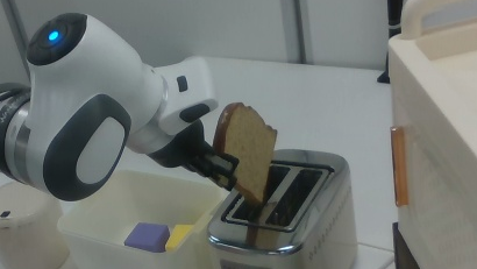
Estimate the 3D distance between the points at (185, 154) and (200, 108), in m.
0.078
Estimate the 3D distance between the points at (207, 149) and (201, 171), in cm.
4.3
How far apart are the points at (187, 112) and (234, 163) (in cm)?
11.7
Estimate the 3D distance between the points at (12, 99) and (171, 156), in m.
0.194
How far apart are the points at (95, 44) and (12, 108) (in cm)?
11.9
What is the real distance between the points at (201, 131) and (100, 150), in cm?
17.9
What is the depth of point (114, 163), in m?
0.715
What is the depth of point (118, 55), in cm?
69.8
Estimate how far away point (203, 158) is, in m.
0.846
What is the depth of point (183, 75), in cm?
77.9
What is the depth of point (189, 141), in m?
0.820
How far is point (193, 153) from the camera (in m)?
0.833
